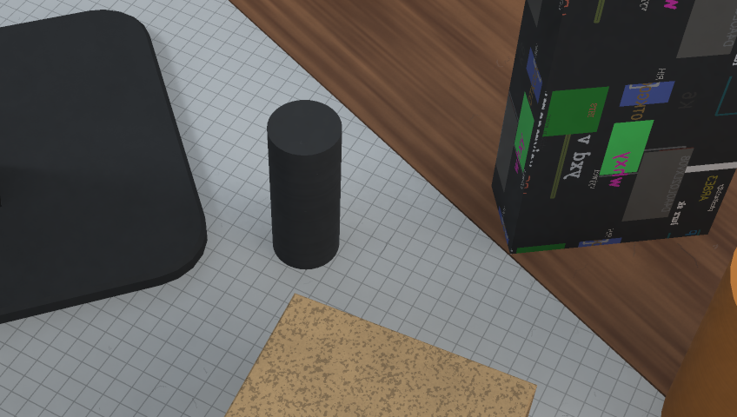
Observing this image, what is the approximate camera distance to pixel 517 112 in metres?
0.47

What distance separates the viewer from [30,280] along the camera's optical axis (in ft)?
1.58

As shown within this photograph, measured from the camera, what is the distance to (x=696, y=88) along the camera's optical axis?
0.44m

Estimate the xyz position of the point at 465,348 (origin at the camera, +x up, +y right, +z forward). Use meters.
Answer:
(-0.058, 0.040, 0.479)

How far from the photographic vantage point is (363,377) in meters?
0.41

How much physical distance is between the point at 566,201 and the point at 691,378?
96 mm

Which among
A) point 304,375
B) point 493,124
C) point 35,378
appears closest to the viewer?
point 304,375

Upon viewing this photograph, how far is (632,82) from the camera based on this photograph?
1.412 feet

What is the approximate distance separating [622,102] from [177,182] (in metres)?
0.20

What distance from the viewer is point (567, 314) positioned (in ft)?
1.61

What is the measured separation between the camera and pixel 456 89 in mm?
569

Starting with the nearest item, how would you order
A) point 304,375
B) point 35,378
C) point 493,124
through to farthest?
point 304,375 < point 35,378 < point 493,124

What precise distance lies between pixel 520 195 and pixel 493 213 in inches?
1.70

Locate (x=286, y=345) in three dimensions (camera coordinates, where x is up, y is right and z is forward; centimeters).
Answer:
(-4.9, -3.0, 41.9)

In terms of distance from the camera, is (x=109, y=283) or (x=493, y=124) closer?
(x=109, y=283)

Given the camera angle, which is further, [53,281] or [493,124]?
[493,124]

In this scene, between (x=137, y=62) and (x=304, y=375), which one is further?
(x=137, y=62)

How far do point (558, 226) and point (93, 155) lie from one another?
0.21 metres

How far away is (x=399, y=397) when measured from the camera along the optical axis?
40.8 centimetres

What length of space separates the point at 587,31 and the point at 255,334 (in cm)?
18.2

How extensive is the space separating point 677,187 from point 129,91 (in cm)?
25.3

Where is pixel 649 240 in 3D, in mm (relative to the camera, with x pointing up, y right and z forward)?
(-14, 124, 515)

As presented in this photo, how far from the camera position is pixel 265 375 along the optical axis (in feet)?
1.35
